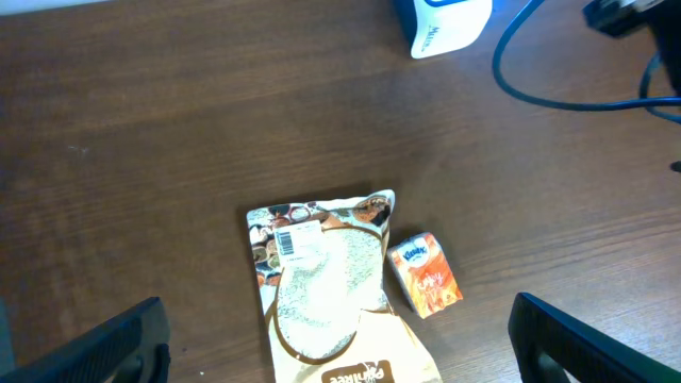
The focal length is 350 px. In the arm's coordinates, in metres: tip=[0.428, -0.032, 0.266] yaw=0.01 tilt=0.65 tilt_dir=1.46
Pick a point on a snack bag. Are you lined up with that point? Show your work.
Snack bag: pixel (320, 298)
Where the gripper would land if lowered vertically: (316, 274)
Offset right in the image ≈ 0.005 m
Offset up in the image ≈ -0.024 m
Image right, in the arm's axes = (cos(yaw), sin(yaw)) = (cos(0.01), sin(0.01)) = (1.000, 0.010)
Image up, in the arm's axes = (-sin(yaw), cos(yaw)) = (-0.010, 1.000)
Move = offset right × image right + offset up × image up = 0.005 × (1.000, 0.010) + (-0.024) × (-0.010, 1.000) = (0.005, -0.024) m
New position = tip + move = (0.428, -0.032) + (0.005, -0.024) = (0.433, -0.056) m
Distance to move = √(0.005² + (-0.024)²) = 0.025 m
Lined up (within 0.02 m)? 0.025 ≥ 0.02, so no
